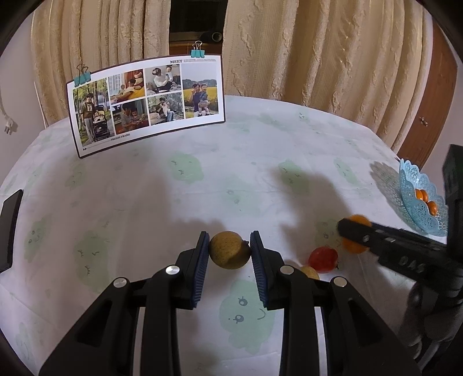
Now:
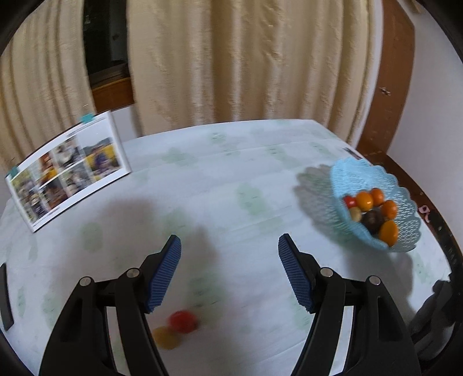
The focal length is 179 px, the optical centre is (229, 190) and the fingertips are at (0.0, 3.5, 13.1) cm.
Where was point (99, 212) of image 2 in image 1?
[193, 146]
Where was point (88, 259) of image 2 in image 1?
[182, 189]
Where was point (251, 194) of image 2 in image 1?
[344, 167]
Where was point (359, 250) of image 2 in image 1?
[415, 230]
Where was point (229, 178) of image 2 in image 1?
[324, 150]
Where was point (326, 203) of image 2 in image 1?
[391, 190]
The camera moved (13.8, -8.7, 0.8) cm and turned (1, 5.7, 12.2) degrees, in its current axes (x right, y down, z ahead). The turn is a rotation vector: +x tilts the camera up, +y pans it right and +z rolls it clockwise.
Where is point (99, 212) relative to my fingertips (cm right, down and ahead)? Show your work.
Same point in image 1: (193, 146)
Lens distortion: too large to triangulate
Depth by eye ≈ 25.6 cm
Right of the camera ≈ -23.5 cm
Down from the camera ≈ 3.9 cm
Offset = (right, down, depth) - fingertips = (-23.5, 3.9, 25.6) - (0.0, 3.5, 13.1) = (-23.5, 0.4, 12.5) cm
Is that point where the fingertips would close? no
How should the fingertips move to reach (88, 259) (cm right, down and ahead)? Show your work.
Same point in image 1: (182, 189)
Lens distortion: too large to triangulate
Depth by eye ≈ 19.0 cm
Right of the camera ≈ -21.4 cm
Down from the camera ≈ 10.4 cm
Offset = (right, down, depth) - fingertips = (-21.4, 10.4, 19.0) - (0.0, 3.5, 13.1) = (-21.4, 6.9, 5.9) cm
Is that point where the fingertips would close? no
